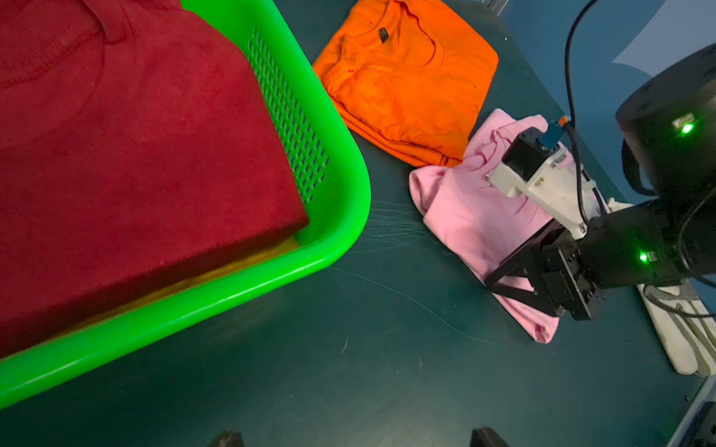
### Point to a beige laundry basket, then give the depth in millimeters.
The camera can't see the beige laundry basket from here.

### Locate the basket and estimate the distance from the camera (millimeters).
(206, 296), 141 millimeters

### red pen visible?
no

